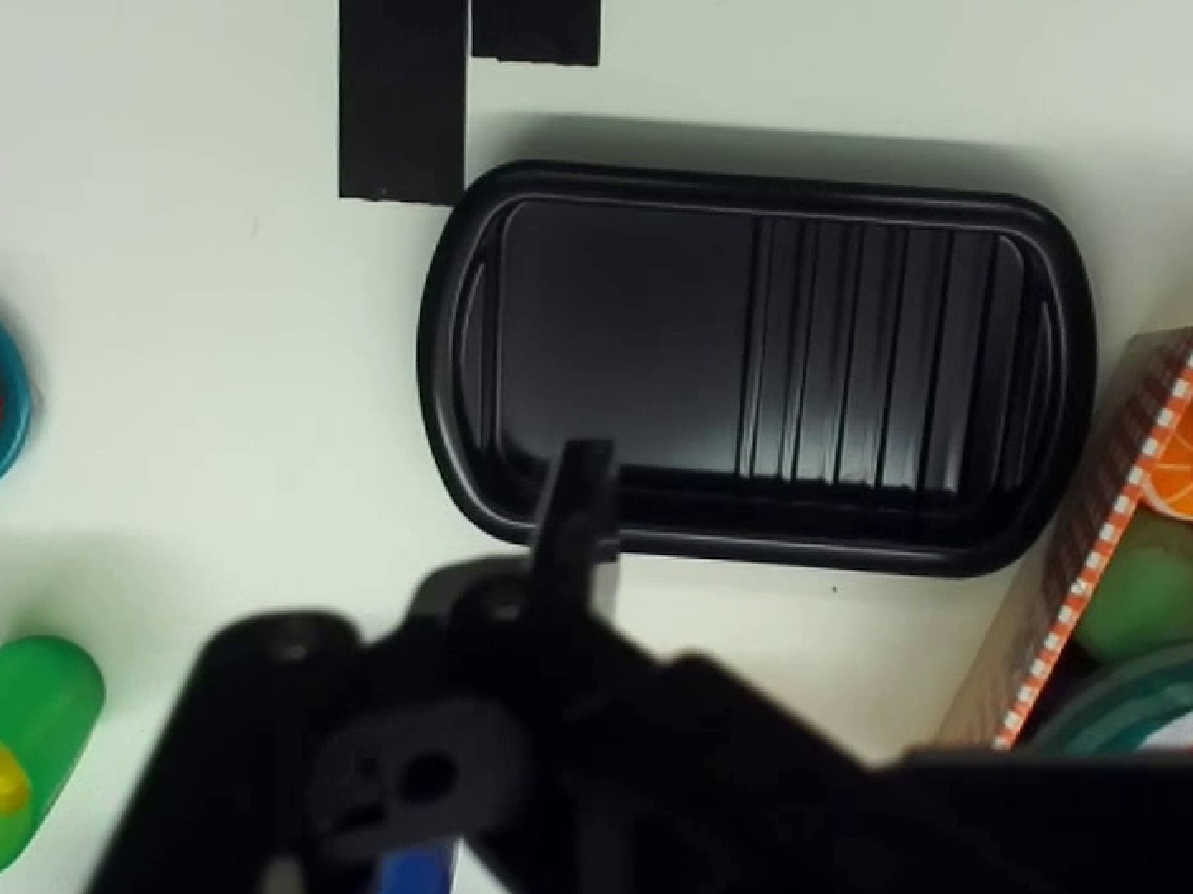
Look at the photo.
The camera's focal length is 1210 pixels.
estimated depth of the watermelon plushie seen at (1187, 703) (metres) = 0.403
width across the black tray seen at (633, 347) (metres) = 0.153
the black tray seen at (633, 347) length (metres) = 0.260
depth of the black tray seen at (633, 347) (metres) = 0.494
